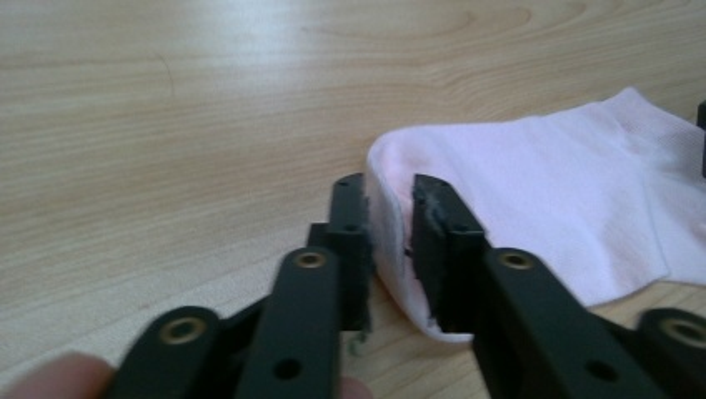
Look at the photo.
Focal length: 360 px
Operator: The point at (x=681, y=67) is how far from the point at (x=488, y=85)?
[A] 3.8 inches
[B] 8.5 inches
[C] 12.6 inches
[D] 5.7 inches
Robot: [D]
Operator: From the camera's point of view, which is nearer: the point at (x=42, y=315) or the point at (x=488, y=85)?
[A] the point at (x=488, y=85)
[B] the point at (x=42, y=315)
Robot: [B]
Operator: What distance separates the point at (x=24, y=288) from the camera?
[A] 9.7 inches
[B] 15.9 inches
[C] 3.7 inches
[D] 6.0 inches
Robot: [C]
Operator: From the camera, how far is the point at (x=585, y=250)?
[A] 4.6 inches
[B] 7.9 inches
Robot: [A]
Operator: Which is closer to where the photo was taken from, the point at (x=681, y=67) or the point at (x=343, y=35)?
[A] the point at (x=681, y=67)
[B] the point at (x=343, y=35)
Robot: [B]
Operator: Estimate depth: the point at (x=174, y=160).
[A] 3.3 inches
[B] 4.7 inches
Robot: [B]
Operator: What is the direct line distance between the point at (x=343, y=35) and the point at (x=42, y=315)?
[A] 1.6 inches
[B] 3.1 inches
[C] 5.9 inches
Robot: [C]
